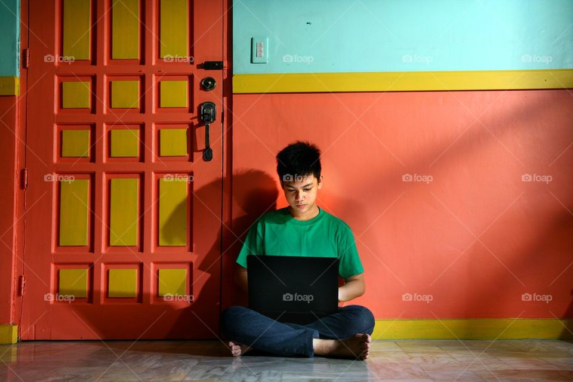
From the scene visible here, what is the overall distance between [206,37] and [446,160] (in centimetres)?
146

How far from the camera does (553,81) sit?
256 centimetres

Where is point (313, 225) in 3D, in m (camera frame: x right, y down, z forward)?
(0.14, 0.17, 2.44)

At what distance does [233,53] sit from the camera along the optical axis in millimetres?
2609

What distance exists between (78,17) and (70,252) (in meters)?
1.30

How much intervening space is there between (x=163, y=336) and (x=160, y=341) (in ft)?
0.12

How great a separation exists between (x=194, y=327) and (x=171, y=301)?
190 mm

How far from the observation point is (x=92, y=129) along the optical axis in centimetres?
265

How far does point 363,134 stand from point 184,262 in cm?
119

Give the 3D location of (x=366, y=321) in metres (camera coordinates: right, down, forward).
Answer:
(0.37, 0.60, 2.21)

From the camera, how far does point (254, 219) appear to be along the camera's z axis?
259 centimetres

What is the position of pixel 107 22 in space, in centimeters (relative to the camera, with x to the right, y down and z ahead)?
(-99, -93, 265)

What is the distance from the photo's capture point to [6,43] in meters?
2.63

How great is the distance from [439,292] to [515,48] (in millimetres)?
1369

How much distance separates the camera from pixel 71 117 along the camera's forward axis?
2.64 metres

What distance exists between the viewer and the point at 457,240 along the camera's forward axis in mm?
2555

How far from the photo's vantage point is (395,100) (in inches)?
102

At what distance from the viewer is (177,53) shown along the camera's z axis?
263cm
